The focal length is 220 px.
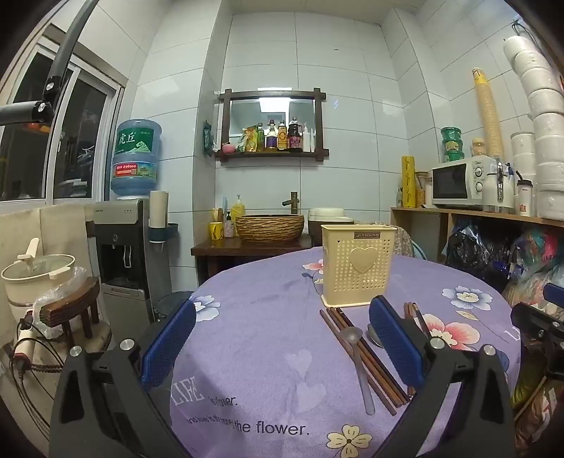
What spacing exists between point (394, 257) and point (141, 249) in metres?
1.046

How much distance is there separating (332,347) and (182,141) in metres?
1.161

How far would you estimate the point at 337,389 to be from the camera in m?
0.190

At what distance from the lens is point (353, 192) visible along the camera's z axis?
1.459 m

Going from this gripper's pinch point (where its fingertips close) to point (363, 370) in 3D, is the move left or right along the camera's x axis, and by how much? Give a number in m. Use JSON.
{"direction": "right", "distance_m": 0.099}

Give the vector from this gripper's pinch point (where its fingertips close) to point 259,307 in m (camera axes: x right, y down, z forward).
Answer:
(-0.044, 0.101, 0.271)

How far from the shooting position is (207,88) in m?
1.059

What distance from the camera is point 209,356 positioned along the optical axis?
0.246 meters

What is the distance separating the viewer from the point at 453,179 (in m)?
0.870

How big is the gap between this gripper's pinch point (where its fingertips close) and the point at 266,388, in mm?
148

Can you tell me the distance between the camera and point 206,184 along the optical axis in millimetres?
1259

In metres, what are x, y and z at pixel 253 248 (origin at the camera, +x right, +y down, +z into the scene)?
(-0.140, 0.055, 1.026)

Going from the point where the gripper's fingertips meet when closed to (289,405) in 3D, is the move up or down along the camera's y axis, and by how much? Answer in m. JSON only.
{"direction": "down", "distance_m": 0.136}

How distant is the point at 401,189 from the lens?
1388 millimetres

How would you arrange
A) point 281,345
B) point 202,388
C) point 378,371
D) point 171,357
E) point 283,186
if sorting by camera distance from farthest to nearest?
point 283,186 → point 281,345 → point 378,371 → point 202,388 → point 171,357

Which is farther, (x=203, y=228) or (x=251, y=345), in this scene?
(x=203, y=228)

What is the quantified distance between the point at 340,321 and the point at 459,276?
0.454 meters

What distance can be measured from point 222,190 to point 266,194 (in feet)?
1.007

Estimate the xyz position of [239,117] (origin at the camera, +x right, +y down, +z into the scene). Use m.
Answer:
(-0.314, -0.864, 1.380)

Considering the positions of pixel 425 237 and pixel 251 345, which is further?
pixel 425 237

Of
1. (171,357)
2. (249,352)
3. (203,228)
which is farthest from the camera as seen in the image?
(203,228)

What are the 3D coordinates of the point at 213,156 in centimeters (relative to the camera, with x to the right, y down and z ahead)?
(-47.1, -55.0, 135.8)

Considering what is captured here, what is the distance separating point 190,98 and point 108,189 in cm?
68.5

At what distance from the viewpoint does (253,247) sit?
1040 mm

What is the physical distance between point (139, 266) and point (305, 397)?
0.934m

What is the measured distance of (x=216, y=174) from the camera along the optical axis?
1422mm

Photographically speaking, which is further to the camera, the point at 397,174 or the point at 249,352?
the point at 397,174
